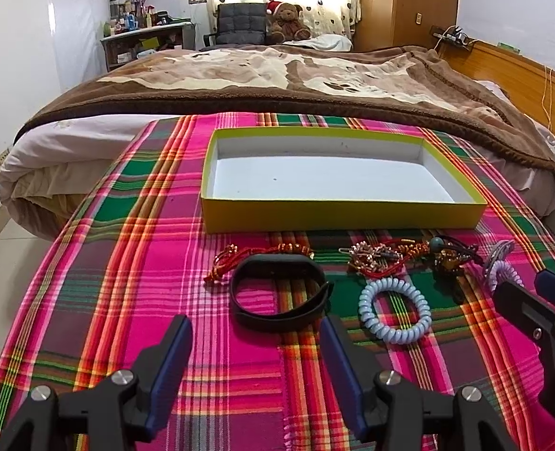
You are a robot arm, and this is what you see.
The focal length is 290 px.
[request] i need the depth for the plaid cloth at (144, 280)
Write numbers in words. Answer "null" if you can't see it.
[reply] Nineteen centimetres
[request] Depth to the spot at pixel (373, 378), please. Write numbers in words.
[reply] Eight centimetres
[request] Does this frame include the yellow box? (Y/N)
[reply] Y
[request] In this picture, how far from the camera is the spot at pixel (32, 152)? Write numbers in words.
[reply] Forty-eight centimetres
